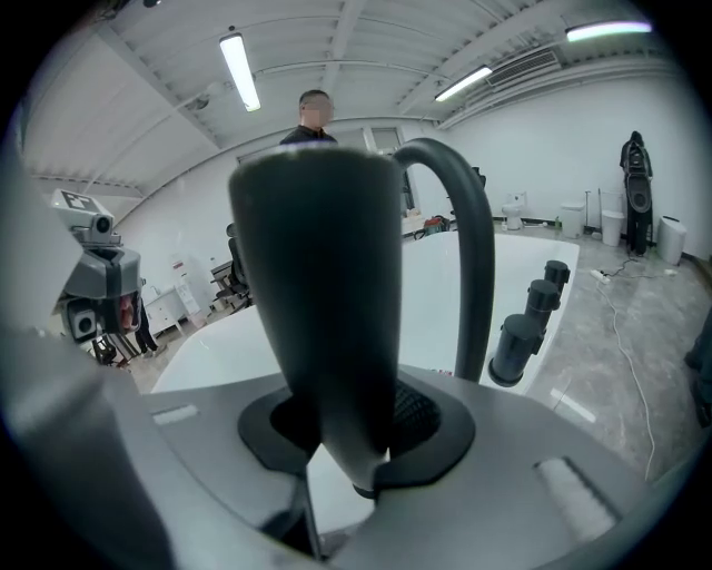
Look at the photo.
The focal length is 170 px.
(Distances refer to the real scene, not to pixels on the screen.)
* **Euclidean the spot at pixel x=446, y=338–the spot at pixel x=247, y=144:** 389 cm
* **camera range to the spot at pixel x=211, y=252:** 249 cm
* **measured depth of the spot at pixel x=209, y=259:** 250 cm
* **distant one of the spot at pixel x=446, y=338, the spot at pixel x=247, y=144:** the spot at pixel x=247, y=144
